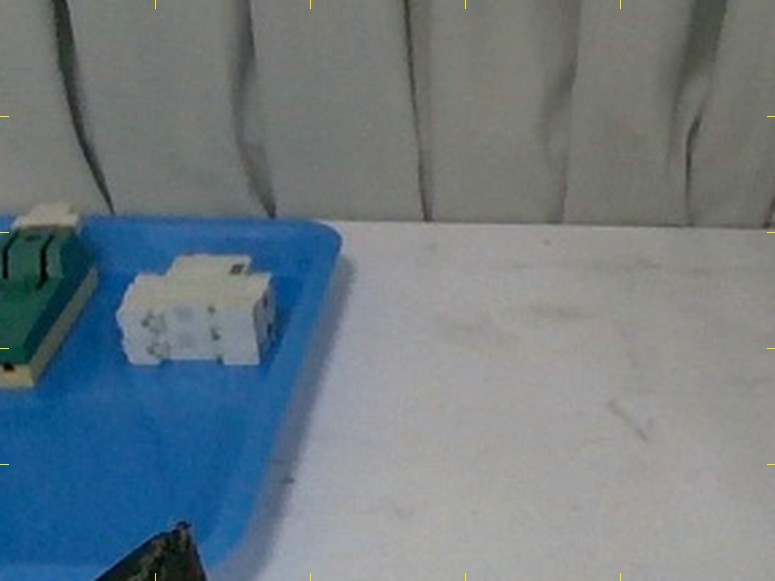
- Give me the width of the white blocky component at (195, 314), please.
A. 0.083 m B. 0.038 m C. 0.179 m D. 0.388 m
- A. 0.083 m
